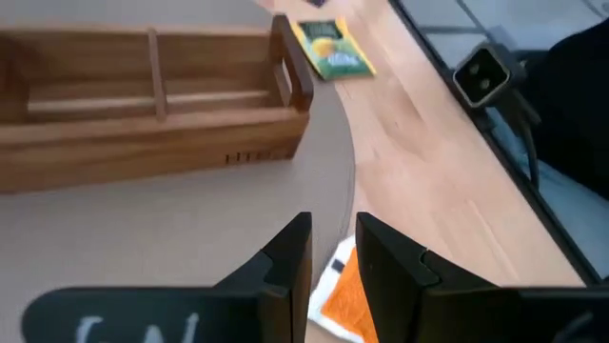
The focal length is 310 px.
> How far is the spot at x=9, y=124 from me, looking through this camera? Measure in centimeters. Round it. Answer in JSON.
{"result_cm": 17}
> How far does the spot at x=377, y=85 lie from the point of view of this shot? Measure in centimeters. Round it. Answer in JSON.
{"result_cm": 29}
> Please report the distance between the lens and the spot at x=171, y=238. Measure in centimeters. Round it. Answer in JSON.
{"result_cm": 18}
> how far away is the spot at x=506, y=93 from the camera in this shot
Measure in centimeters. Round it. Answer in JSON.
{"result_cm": 27}
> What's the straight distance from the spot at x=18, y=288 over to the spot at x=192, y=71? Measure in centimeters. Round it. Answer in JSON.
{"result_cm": 16}
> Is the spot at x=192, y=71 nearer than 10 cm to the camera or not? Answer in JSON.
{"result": false}
